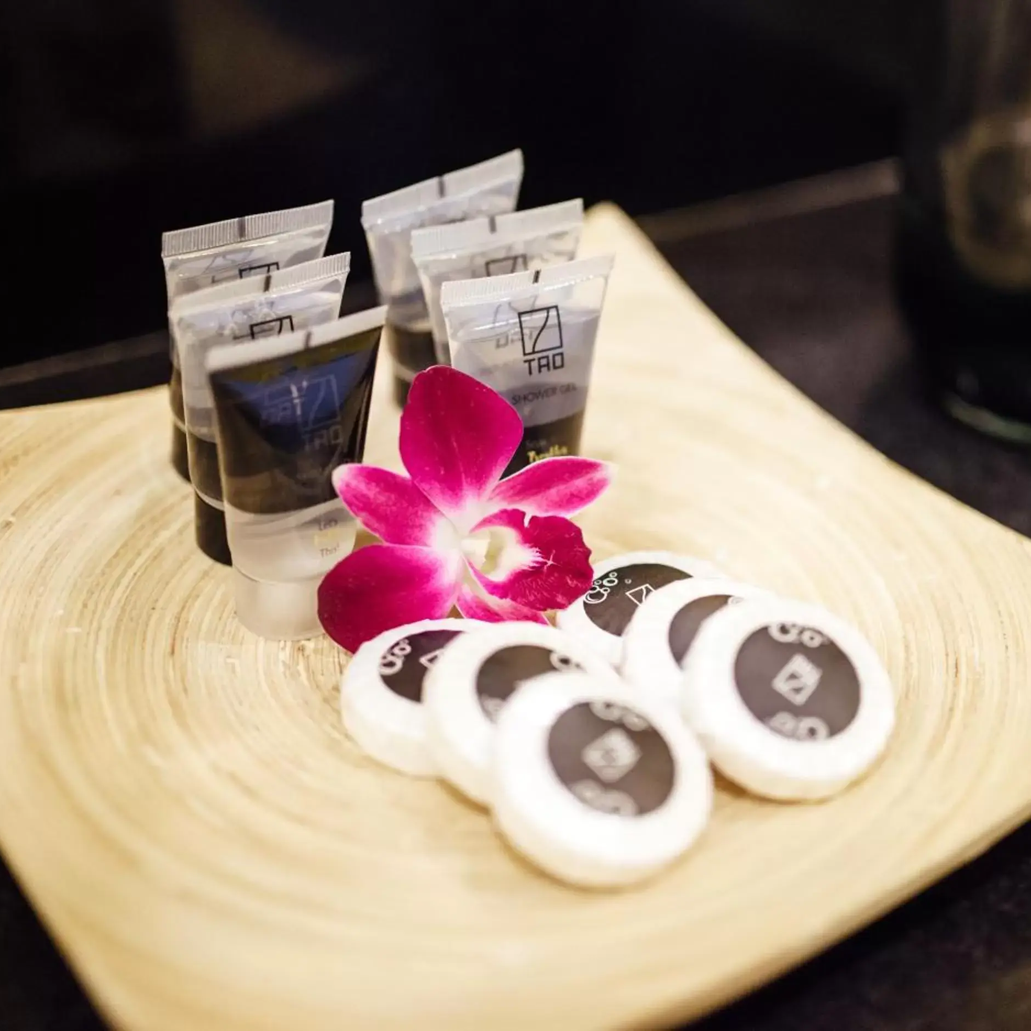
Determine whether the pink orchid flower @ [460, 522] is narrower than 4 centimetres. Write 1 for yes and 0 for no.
0
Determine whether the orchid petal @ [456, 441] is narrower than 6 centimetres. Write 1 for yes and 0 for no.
1
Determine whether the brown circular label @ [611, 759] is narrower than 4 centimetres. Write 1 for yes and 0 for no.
1
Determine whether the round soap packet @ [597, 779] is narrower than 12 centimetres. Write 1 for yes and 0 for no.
1
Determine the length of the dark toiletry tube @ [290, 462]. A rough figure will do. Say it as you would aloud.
Seven centimetres
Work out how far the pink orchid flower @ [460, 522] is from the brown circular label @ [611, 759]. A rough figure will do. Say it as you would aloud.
Nine centimetres
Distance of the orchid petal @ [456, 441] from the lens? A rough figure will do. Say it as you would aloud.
Fifty-two centimetres
